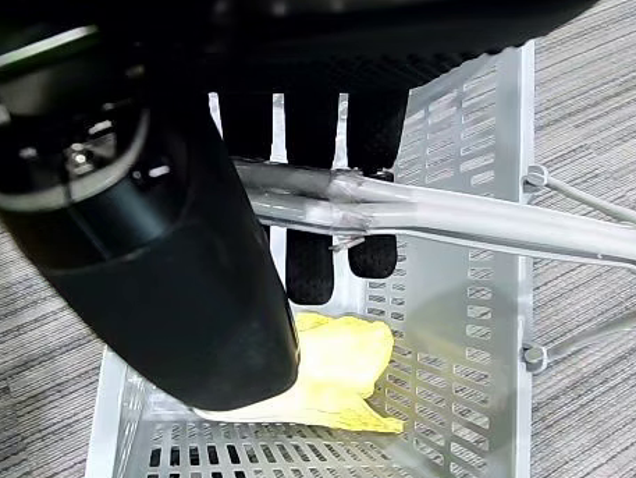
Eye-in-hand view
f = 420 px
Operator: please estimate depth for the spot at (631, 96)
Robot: about 810 millimetres
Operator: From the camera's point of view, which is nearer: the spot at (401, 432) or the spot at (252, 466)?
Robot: the spot at (252, 466)
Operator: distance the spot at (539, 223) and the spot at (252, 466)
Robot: about 280 millimetres
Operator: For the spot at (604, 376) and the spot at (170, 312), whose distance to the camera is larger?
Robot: the spot at (604, 376)
